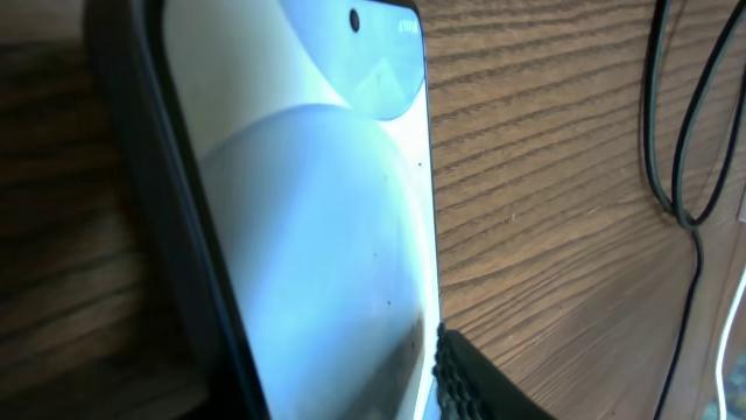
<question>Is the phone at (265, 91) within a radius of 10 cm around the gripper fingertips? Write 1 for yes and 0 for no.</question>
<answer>1</answer>
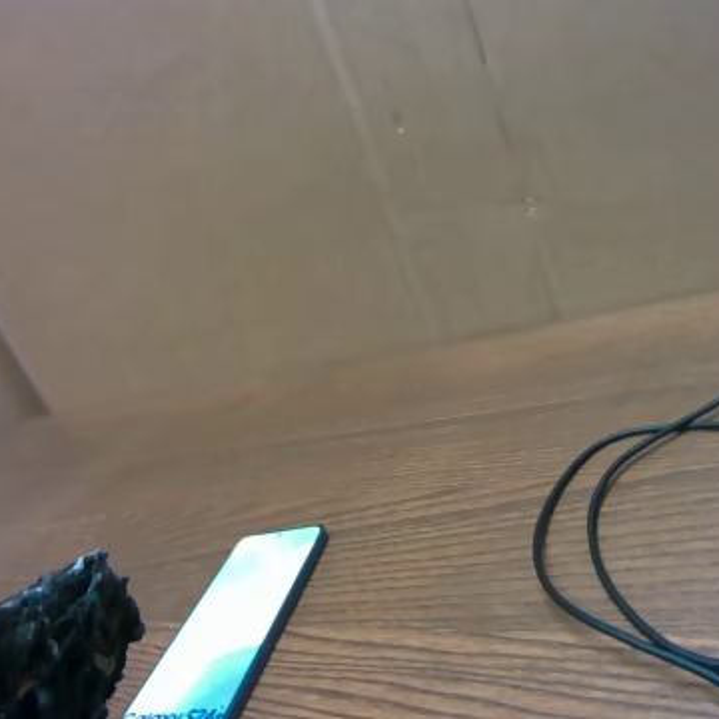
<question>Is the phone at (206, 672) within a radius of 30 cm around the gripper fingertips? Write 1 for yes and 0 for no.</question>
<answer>0</answer>
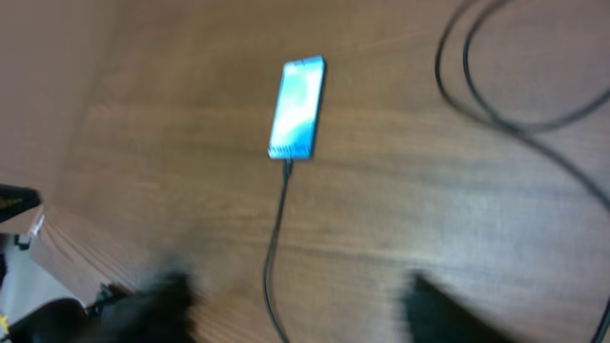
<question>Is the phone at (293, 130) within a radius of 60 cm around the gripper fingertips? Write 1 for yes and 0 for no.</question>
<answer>1</answer>
